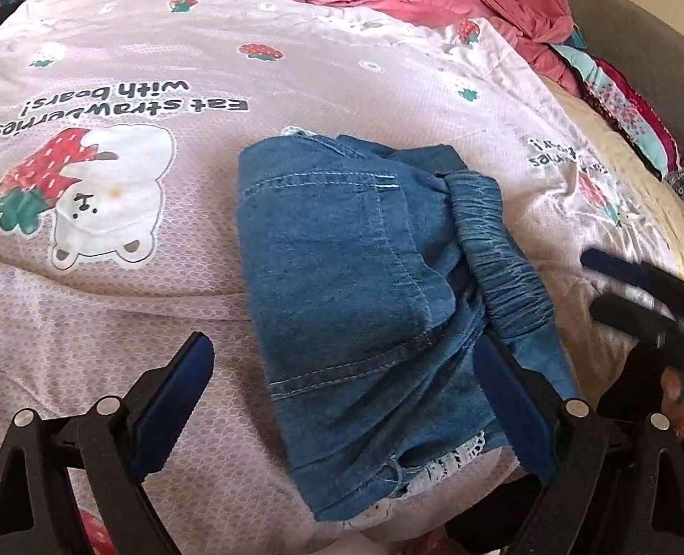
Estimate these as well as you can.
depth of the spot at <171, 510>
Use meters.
Approx. 0.110 m.
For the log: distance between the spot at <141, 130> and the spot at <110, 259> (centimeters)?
Approx. 13.4 cm.
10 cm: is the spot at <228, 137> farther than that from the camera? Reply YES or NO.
YES.
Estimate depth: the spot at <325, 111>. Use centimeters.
Approx. 29.8 cm.
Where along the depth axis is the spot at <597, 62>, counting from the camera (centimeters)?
Approx. 80.6 cm.
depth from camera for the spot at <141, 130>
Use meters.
Approx. 0.223 m.
